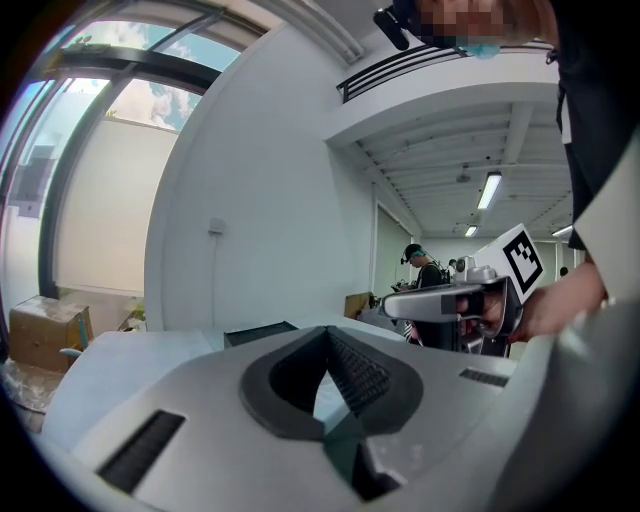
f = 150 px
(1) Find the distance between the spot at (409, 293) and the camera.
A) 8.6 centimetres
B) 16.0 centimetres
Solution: B) 16.0 centimetres
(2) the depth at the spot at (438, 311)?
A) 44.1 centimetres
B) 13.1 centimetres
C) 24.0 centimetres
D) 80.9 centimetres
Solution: B) 13.1 centimetres
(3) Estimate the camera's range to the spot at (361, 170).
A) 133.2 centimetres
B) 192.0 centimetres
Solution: B) 192.0 centimetres
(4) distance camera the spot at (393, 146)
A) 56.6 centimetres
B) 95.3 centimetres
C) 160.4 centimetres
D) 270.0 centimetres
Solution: C) 160.4 centimetres
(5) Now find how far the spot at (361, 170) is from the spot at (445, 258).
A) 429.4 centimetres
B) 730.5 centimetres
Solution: A) 429.4 centimetres
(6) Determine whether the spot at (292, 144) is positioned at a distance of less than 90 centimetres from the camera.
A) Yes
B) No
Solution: B) No
